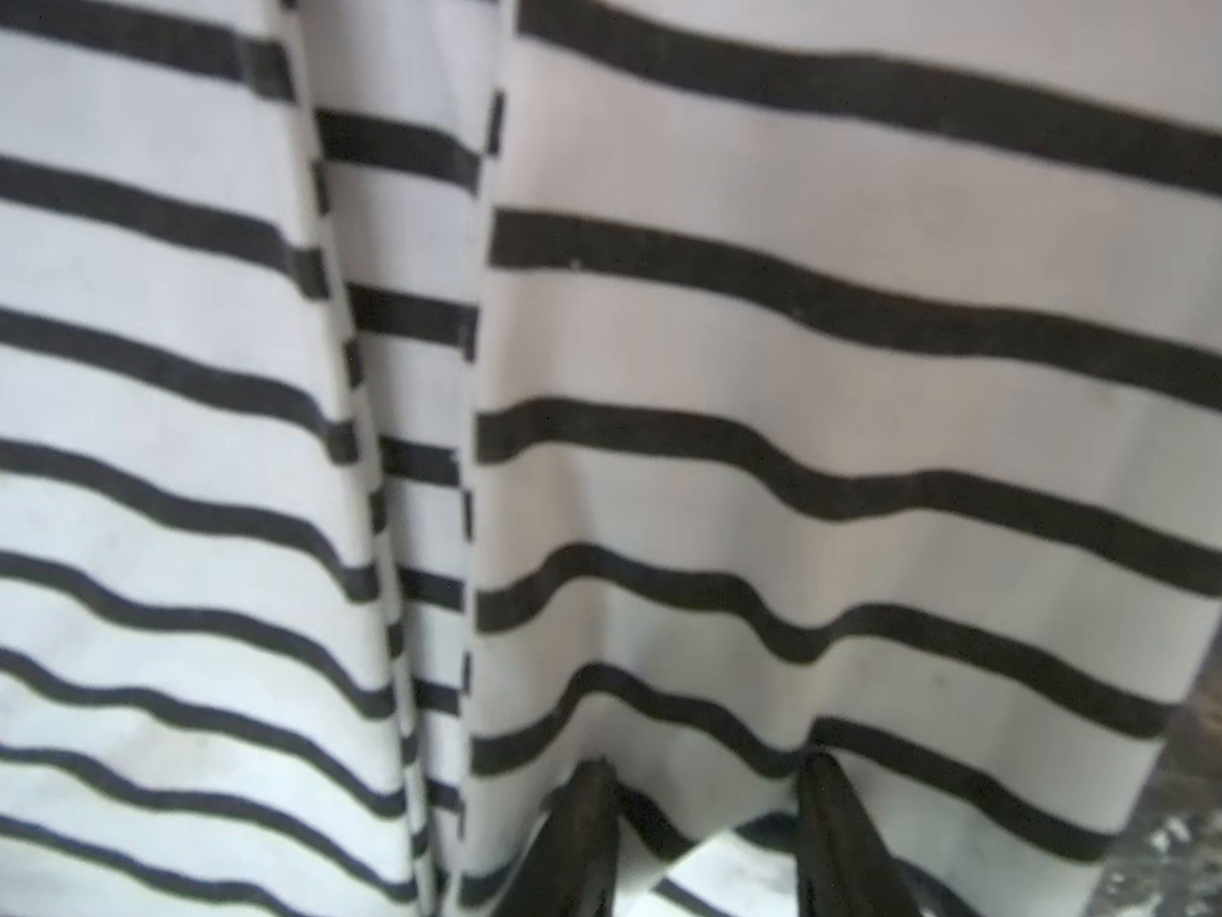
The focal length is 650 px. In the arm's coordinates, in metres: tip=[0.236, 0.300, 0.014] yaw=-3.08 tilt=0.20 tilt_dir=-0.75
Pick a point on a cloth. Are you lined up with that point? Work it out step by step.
Cloth: at (897, 165)
Going straight down, the gripper lands at: (709, 793)
Error right in the image ≈ 0.019 m
Error up in the image ≈ 0.080 m
Image right, in the arm's axes = (cos(yaw), sin(yaw)) = (cos(-3.08), sin(-3.08)) = (-0.998, -0.062)
Image up, in the arm's axes = (-sin(yaw), cos(yaw)) = (0.062, -0.998)
Move = error right × image right + error up × image up = 0.019 × (-0.998, -0.062) + 0.080 × (0.062, -0.998) = (-0.014, -0.081) m
Target = tip + move = (0.236, 0.300) + (-0.014, -0.081) = (0.222, 0.219) m
Length of the move = √((-0.014)² + (-0.081)²) = 0.082 m
Lined up (within 0.02 m)? 0.082 ≥ 0.02, so no
